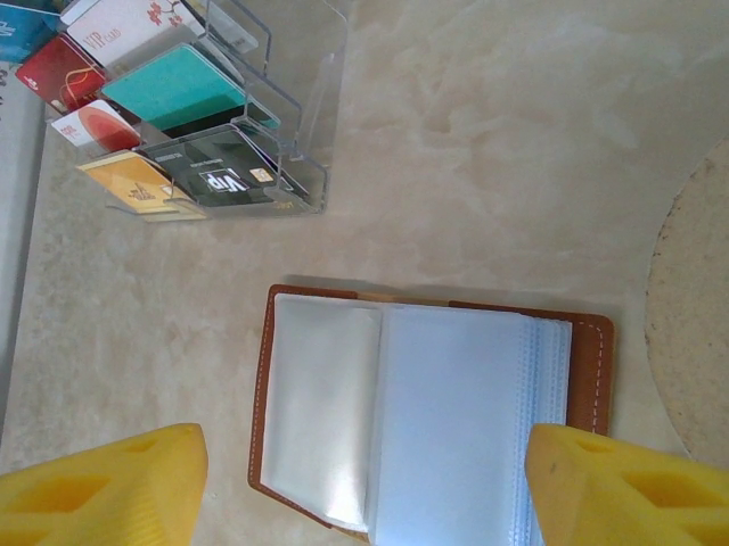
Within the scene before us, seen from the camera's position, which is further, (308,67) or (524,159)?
(308,67)

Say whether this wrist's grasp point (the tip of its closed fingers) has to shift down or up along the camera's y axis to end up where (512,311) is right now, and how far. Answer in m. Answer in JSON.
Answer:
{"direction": "up", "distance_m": 0.023}

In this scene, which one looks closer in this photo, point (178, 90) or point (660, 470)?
point (660, 470)

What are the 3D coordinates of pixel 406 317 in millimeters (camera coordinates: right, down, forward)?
(16, 16, 176)

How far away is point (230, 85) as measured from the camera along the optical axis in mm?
195

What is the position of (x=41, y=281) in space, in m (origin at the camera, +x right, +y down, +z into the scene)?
(-0.364, 0.004, 0.500)

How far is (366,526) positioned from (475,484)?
0.181 ft

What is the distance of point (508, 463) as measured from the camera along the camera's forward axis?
0.474 feet

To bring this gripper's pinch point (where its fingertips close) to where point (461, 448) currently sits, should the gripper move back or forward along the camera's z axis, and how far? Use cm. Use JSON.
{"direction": "forward", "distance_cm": 6.2}

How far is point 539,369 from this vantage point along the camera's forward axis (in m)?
0.14

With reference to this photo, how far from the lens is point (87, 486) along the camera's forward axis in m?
0.07

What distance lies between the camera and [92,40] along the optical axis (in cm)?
21.4

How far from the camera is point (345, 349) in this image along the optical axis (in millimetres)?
194

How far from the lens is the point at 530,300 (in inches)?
6.18

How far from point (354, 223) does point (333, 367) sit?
0.222 ft

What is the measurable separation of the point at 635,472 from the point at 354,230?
159 mm

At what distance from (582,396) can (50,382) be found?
19.66 inches

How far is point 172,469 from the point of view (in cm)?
7.9

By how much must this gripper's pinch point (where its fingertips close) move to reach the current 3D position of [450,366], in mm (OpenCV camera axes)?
(30, -3, 68)

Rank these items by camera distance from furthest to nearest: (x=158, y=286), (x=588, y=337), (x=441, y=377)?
(x=158, y=286), (x=441, y=377), (x=588, y=337)

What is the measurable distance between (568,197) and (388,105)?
0.10m

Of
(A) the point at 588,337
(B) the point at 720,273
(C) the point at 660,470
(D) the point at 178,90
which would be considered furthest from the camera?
(D) the point at 178,90

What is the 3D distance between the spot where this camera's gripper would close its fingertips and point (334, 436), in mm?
106

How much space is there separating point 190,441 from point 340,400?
0.11 metres

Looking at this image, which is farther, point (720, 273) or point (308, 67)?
point (308, 67)

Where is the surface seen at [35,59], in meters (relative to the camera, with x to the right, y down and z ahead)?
(-0.189, -0.126, 0.255)

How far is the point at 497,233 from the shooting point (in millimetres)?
168
